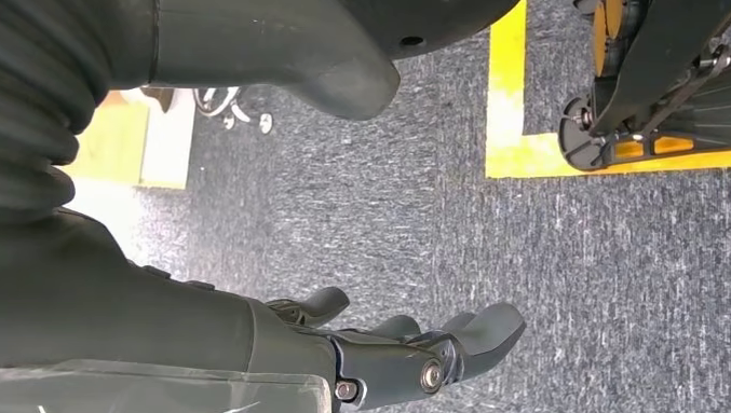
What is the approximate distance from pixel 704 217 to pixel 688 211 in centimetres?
1.8

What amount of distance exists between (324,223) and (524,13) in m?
0.56

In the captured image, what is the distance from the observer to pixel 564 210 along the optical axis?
670mm

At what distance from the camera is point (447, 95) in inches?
32.44

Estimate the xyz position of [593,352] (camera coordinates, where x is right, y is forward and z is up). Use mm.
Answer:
(306, 631, -196)

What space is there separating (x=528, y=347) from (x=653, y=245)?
23.0 cm

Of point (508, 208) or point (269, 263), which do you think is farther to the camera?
point (269, 263)

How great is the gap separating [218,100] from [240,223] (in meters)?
0.34

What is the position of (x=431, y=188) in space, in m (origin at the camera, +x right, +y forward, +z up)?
(0.116, 0.839, 0.032)

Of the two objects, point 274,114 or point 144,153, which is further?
point 144,153

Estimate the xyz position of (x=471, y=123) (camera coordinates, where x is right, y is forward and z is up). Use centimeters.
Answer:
(17.6, 78.8, 13.8)

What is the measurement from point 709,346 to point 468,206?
37.7 centimetres

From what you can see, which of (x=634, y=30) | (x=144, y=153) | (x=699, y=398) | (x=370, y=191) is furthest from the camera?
(x=144, y=153)

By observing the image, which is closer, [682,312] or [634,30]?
[634,30]

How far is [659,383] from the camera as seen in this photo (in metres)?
0.57

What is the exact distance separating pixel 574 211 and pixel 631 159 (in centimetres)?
10.9

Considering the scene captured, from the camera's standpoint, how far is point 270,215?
1.17 metres

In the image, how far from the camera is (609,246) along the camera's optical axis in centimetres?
62.3

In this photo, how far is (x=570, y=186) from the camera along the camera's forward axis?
2.182 feet

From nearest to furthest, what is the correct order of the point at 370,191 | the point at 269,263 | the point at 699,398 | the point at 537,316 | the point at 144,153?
the point at 699,398, the point at 537,316, the point at 370,191, the point at 269,263, the point at 144,153

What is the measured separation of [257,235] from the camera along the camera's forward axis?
47.64 inches

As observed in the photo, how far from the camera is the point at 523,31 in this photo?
72.8cm

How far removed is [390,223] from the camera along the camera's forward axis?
0.90 metres
